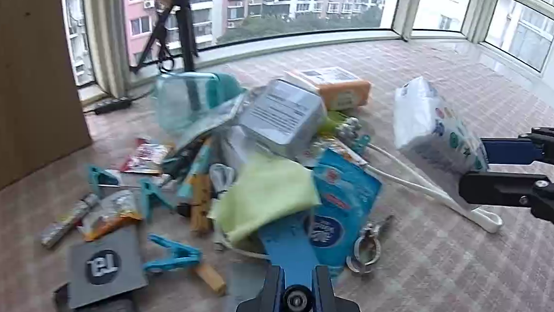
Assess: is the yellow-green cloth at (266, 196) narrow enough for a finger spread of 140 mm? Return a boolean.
True
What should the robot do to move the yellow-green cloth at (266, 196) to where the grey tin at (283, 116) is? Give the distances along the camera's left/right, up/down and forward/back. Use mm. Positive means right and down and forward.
[12, -76, 40]
